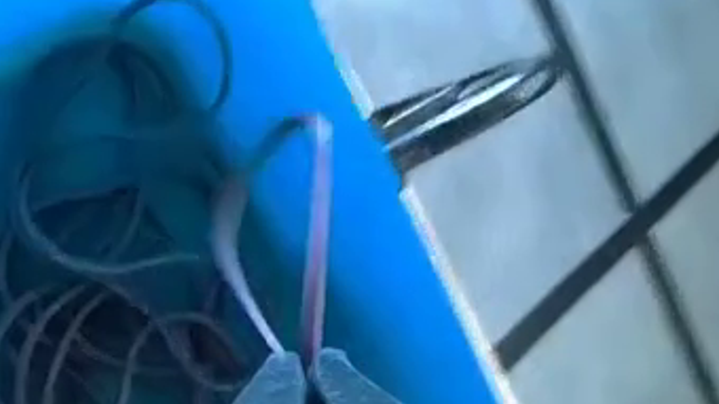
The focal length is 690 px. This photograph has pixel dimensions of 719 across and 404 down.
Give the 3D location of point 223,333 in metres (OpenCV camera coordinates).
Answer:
(-0.036, 0.035, 0.178)

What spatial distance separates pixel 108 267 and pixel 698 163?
81.79 inches

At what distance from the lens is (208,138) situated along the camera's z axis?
0.19 m

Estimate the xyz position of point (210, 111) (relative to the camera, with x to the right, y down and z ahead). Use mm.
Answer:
(-41, -25, 185)

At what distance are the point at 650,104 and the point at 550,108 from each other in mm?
376

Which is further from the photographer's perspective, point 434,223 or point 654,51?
point 654,51

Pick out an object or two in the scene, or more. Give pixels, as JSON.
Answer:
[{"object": "thin dark rubber band", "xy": [286, 223]}]

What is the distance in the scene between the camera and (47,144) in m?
0.17

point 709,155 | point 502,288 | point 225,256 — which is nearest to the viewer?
point 225,256

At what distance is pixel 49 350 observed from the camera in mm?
156

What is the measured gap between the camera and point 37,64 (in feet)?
0.56

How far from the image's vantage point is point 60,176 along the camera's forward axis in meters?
0.17

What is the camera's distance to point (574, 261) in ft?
5.45

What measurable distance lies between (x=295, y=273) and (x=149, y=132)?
57 millimetres

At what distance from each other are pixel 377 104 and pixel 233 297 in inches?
47.50

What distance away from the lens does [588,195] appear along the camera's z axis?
171.6cm

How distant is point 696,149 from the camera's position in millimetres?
2003

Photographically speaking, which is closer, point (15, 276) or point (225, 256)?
point (15, 276)
